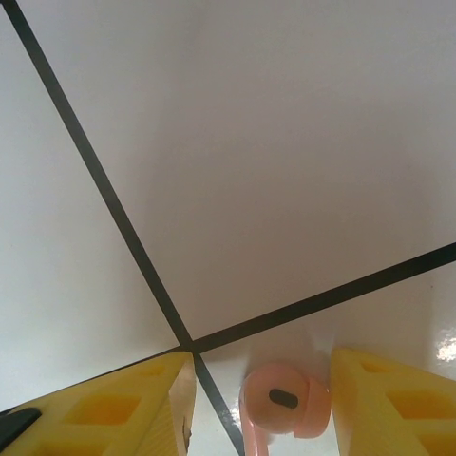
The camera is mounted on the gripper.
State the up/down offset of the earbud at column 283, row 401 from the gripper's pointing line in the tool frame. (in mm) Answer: down by 7 millimetres
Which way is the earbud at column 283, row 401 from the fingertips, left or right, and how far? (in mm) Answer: right by 5 millimetres
